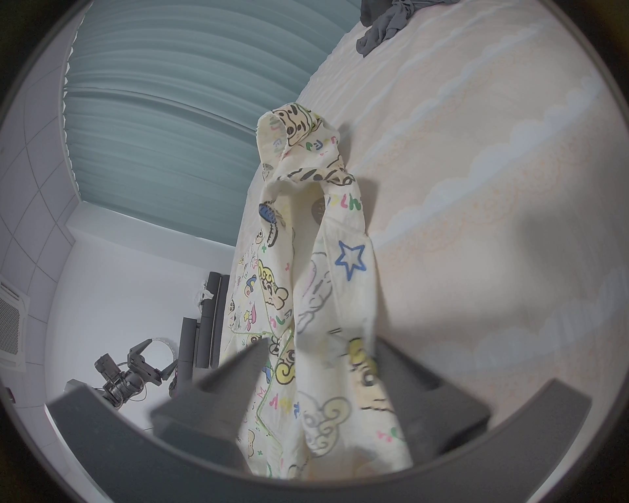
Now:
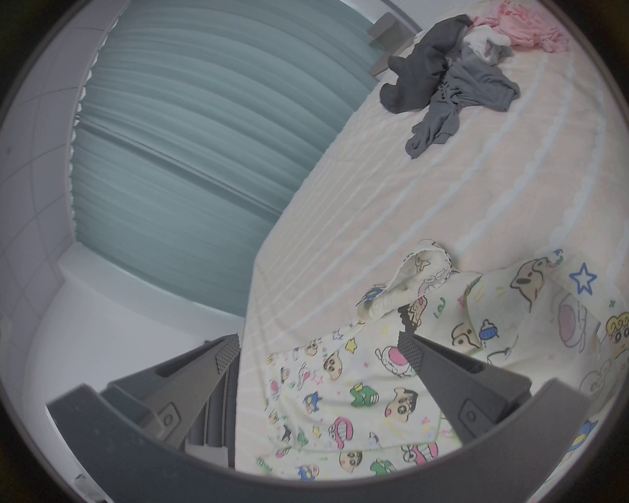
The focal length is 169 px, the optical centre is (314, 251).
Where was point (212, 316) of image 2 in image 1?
[217, 250]
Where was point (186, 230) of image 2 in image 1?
[184, 167]
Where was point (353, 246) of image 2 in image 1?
hidden
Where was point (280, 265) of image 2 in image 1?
[262, 183]
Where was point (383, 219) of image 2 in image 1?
[326, 113]
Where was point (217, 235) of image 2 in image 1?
[213, 168]
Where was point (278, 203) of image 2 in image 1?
hidden
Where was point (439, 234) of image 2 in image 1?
[356, 106]
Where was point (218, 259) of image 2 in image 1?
[217, 193]
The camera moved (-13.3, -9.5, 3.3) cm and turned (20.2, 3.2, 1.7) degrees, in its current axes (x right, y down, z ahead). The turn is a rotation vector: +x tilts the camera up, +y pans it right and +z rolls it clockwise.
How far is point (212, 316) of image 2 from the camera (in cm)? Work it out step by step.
In image 1: (217, 250)
Lens distortion: too large to triangulate
Depth ≈ 197.5 cm
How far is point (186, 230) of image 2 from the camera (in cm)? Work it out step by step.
In image 1: (184, 167)
Lens distortion: too large to triangulate
Depth ≈ 135.6 cm
